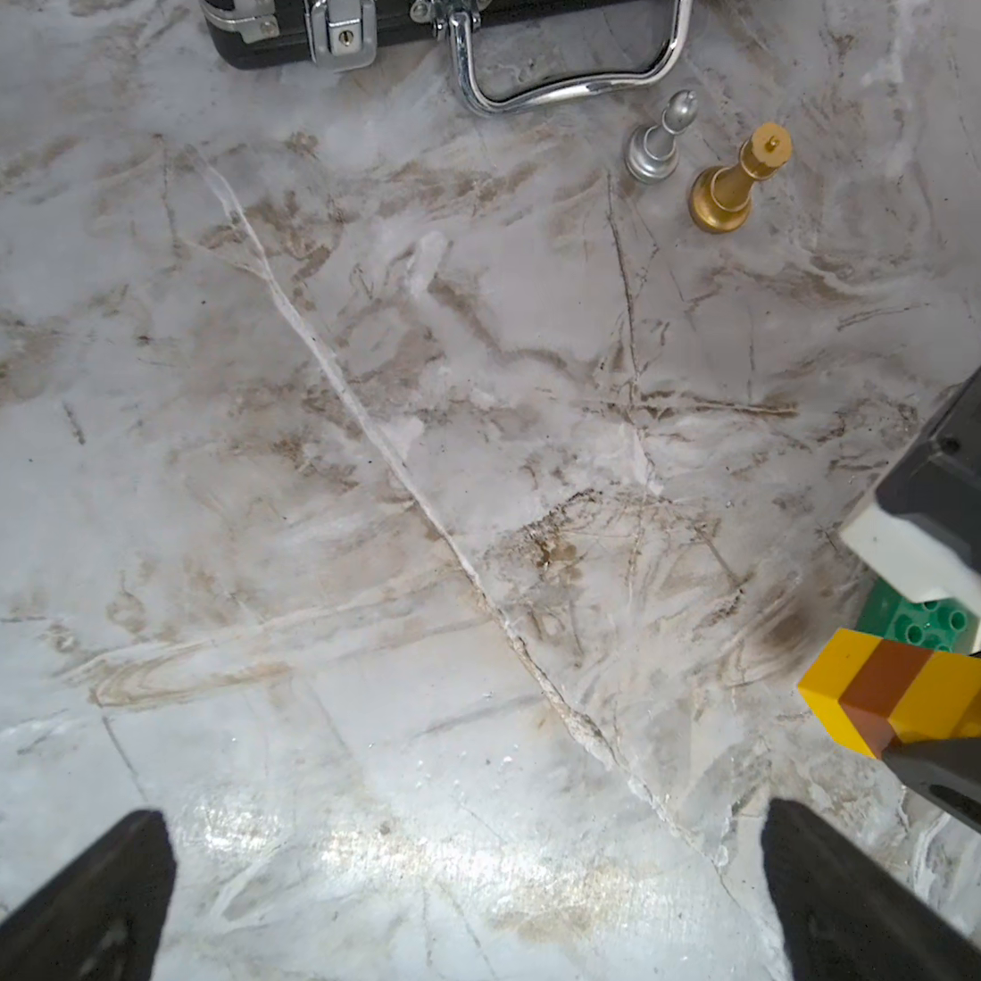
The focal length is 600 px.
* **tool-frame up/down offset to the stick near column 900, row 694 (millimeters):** 64 down
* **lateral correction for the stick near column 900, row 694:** right
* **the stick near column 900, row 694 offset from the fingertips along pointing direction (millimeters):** 95
